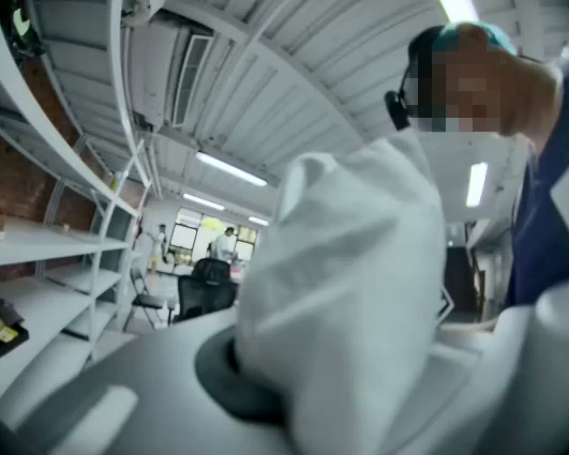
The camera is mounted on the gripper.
- Of pixel (x=244, y=205) and pixel (x=290, y=71), which one is farther from the camera?
- pixel (x=244, y=205)
- What distance separates pixel (x=143, y=255) from the camera?
- approximately 3.45 m
- Which has the lower depth value, pixel (x=270, y=151) or pixel (x=196, y=240)?
- pixel (x=270, y=151)
- Find the depth of pixel (x=246, y=152).
- approximately 2.49 m
- pixel (x=207, y=148) further than 6 m from cam
- no
- How much is the distance from pixel (x=196, y=240) to pixel (x=246, y=152)?
- approximately 3.76 m
